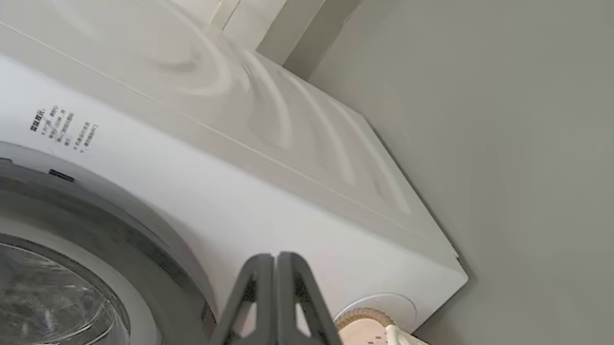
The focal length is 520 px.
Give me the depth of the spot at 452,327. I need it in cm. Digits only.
58.0
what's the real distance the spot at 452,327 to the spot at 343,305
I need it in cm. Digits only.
12.9
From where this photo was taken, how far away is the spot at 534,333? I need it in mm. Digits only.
500
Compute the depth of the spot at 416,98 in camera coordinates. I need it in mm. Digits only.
804
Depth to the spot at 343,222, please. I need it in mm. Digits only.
481
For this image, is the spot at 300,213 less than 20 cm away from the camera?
no
